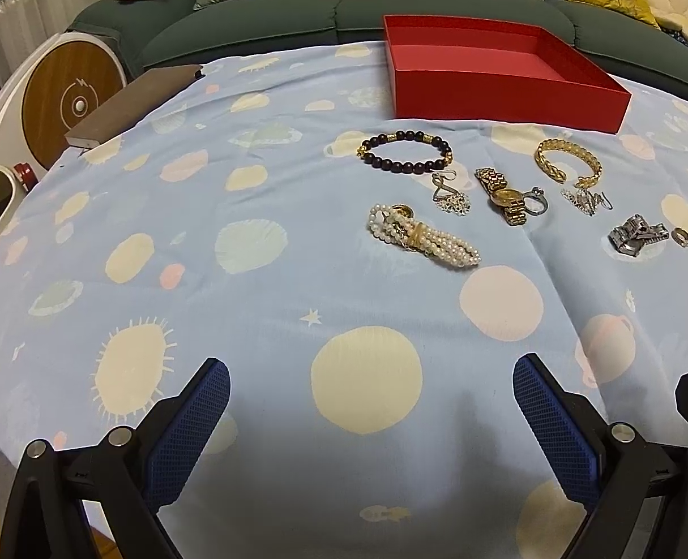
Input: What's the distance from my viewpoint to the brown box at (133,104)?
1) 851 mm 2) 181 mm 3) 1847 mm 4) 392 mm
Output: 4)
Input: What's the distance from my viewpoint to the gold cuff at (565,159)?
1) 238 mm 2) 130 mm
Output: 1)
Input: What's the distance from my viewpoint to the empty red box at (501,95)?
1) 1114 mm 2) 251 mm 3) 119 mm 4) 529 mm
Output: 2)
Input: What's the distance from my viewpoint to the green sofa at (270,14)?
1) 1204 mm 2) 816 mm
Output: 2)
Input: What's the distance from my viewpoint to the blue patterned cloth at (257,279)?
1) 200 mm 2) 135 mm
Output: 1)
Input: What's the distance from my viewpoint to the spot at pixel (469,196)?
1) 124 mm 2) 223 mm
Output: 2)
